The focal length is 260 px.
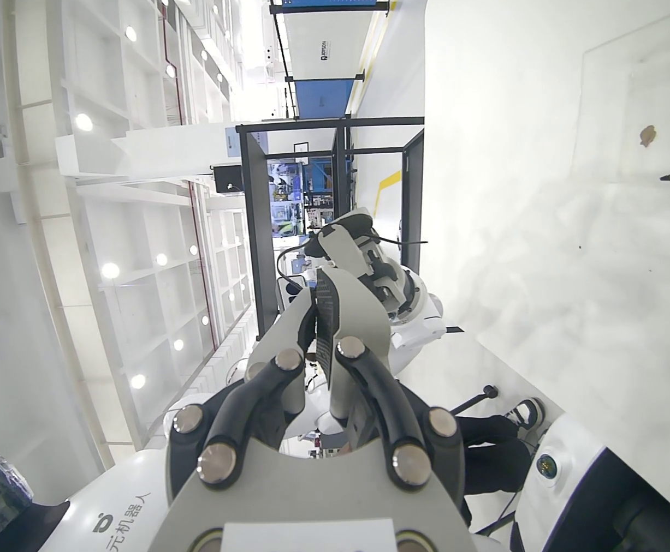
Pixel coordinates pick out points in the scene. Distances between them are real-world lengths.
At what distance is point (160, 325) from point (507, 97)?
4.53m

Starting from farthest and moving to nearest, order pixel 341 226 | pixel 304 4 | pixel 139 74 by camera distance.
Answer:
pixel 139 74 > pixel 304 4 > pixel 341 226

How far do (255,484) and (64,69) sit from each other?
4.03m

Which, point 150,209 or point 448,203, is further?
point 150,209

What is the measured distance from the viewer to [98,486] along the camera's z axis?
0.28m

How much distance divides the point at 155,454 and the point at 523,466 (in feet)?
3.23

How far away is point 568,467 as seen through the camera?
0.45 m

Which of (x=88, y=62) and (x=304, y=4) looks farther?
(x=88, y=62)

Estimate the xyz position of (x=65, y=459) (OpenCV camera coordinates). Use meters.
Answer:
(-2.606, 1.780, 2.246)

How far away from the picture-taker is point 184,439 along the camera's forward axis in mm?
63

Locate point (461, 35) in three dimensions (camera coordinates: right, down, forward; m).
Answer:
(0.198, -0.375, 0.379)

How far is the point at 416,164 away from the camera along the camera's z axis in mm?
1030

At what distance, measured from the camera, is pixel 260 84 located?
15.665ft

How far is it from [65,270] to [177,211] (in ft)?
6.77

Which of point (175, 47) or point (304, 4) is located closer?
point (304, 4)

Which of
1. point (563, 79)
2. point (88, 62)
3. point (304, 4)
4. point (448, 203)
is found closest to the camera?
point (563, 79)

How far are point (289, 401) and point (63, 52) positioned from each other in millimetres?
4107

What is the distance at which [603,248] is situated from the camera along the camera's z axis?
0.21 m

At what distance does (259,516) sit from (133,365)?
423.3 cm

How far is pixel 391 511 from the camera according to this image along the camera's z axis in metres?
0.05

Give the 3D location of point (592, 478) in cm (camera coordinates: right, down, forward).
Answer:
(43.1, 33.9, 40.4)

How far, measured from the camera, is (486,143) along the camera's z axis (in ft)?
1.15

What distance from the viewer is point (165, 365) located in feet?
12.45
